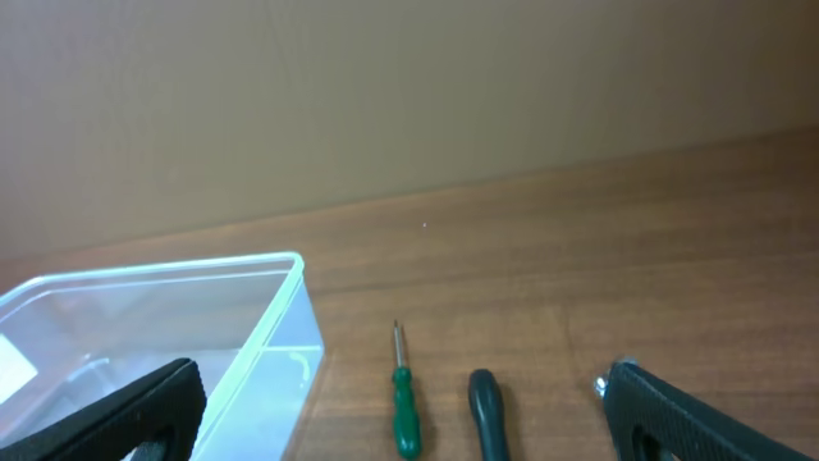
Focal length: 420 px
When the container at column 97, row 325 and the black-handled screwdriver at column 484, row 391 are compared, the object farther from the robot's fingertips is the container.
Which way the green screwdriver at column 405, row 423 moves to reach the container at column 97, row 325, left or right in the image: left.
In distance from the camera, the container at column 97, row 325 compared with the green screwdriver at column 405, row 423 is farther.
Considering only the image's vertical axis, the way the green screwdriver at column 405, row 423 lies from the container at column 97, row 325 is down.
